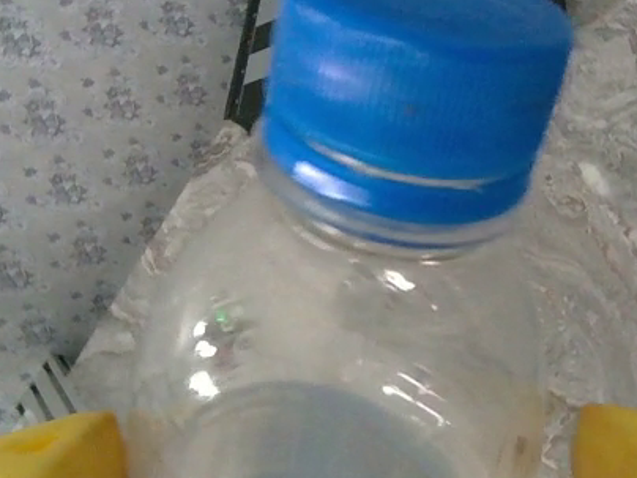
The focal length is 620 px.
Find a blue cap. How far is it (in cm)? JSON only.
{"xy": [412, 79], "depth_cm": 7.3}
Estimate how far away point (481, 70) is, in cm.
7.2
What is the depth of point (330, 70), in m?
0.076
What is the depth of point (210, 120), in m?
0.786
